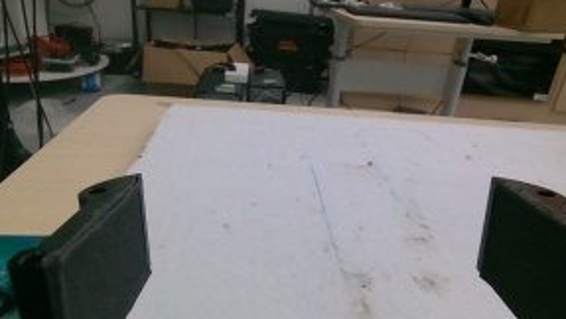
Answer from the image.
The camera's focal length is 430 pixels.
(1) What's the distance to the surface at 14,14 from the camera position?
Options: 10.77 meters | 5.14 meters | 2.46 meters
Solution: 2.46 meters
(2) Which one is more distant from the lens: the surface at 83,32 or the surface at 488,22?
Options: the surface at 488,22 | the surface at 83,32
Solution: the surface at 83,32
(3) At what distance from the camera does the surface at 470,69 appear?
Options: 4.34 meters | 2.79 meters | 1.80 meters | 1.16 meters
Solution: 2.79 meters
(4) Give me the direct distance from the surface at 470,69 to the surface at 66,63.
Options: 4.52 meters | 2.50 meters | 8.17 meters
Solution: 2.50 meters
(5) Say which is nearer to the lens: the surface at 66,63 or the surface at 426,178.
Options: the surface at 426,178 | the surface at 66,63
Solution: the surface at 426,178
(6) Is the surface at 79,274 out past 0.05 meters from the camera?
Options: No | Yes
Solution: Yes
